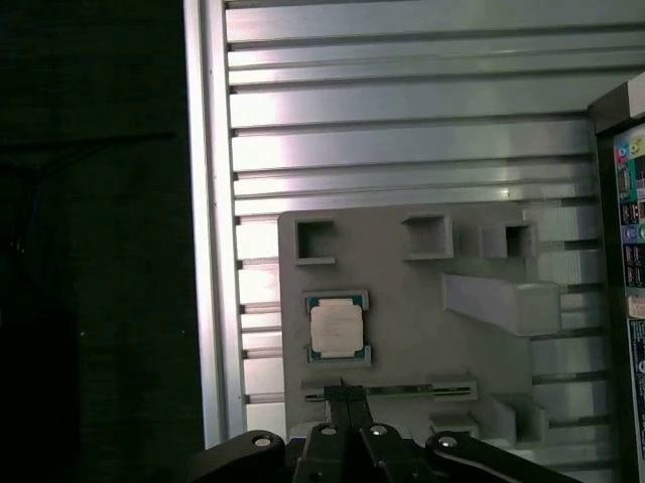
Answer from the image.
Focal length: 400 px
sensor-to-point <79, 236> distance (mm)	1193
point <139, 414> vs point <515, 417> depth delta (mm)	863
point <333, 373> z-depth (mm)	346
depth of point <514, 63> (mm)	365
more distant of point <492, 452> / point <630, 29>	point <630, 29>
